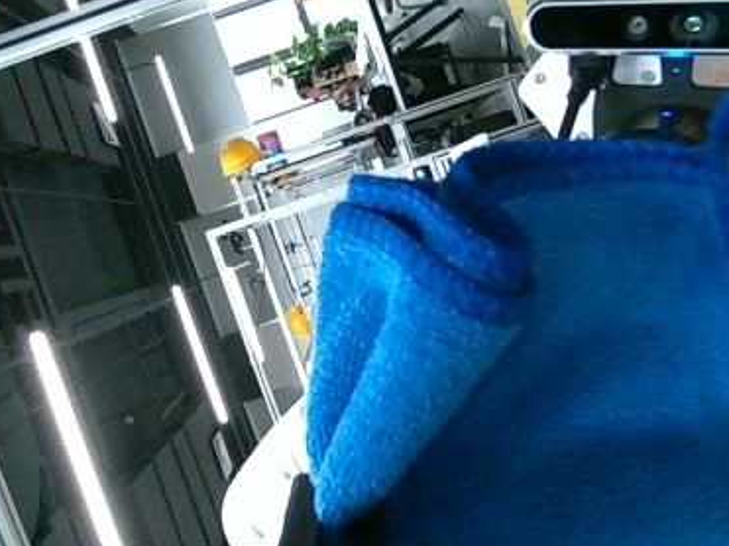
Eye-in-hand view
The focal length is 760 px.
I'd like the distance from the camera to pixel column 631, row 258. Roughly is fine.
Pixel column 631, row 258 sits about 16 cm away.
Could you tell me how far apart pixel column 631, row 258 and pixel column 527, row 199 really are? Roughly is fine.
Looks like 3 cm.
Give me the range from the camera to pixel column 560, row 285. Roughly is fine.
I'd say 16 cm.
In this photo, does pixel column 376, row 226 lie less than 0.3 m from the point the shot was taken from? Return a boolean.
True
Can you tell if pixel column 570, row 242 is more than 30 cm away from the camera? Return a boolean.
False
